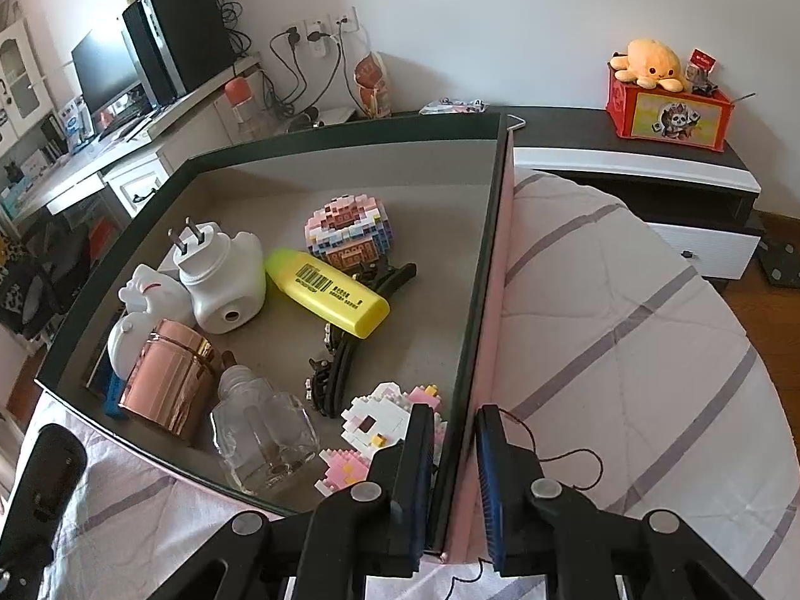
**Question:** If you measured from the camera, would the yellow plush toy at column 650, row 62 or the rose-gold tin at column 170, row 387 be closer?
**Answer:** rose-gold tin

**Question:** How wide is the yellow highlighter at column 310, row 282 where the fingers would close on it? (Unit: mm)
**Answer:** 24

